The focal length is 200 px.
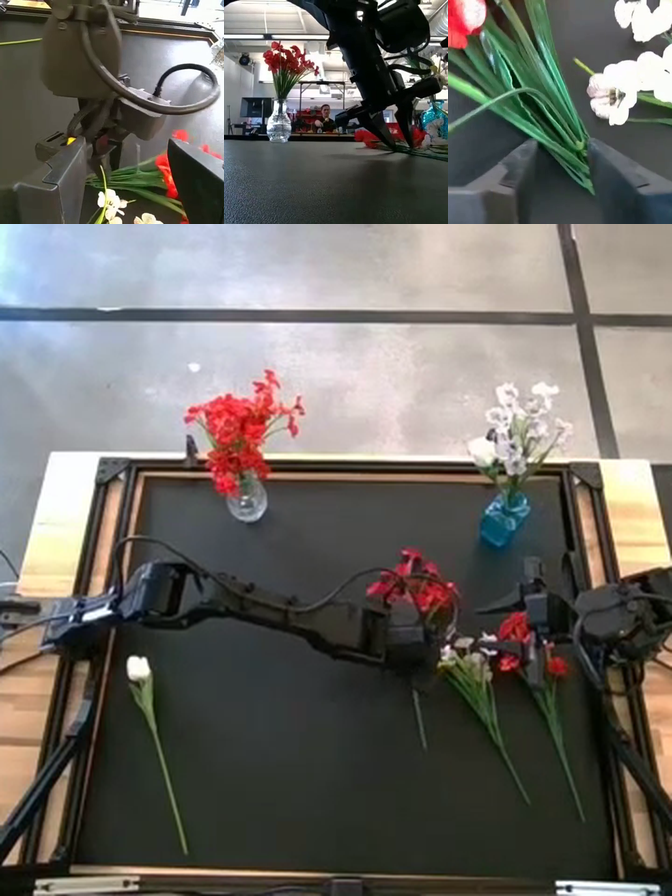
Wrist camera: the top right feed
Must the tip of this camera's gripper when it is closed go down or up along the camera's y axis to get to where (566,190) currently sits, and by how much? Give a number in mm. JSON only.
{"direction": "down", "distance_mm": 20}

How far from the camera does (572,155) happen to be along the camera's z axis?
0.332 ft

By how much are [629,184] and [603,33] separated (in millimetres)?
89

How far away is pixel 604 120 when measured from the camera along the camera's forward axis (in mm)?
112

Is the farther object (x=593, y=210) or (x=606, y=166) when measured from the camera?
(x=593, y=210)

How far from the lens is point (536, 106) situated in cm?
10.1

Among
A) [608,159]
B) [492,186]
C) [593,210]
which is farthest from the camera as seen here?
[593,210]

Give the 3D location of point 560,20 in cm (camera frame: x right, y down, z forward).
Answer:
(0.0, -5.0, 11.0)

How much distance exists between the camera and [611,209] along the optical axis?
78 millimetres

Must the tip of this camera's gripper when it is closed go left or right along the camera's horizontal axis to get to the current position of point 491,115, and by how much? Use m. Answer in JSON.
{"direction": "left", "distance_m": 0.035}

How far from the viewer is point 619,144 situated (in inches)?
4.56

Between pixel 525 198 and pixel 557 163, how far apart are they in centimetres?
3.0

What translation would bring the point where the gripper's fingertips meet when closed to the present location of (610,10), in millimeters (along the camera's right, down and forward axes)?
(28, -81, 14)

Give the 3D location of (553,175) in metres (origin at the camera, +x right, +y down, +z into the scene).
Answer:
(-0.003, 0.032, 0.101)

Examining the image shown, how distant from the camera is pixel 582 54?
11.4 cm

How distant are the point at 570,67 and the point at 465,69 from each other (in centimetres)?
5.4

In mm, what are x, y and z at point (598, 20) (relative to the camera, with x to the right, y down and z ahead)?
(23, -54, 120)

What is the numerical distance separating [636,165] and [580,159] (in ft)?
0.11

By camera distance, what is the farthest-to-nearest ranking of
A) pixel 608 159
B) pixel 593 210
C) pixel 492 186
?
pixel 593 210, pixel 608 159, pixel 492 186

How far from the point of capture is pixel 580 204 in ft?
0.34

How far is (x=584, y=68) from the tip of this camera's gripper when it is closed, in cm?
4.5

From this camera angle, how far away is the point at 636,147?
0.392 feet

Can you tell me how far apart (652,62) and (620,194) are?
75 millimetres

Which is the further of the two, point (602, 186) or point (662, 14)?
point (662, 14)

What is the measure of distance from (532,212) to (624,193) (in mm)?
51

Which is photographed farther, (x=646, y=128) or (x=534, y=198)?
(x=646, y=128)

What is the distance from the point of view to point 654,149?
0.12m
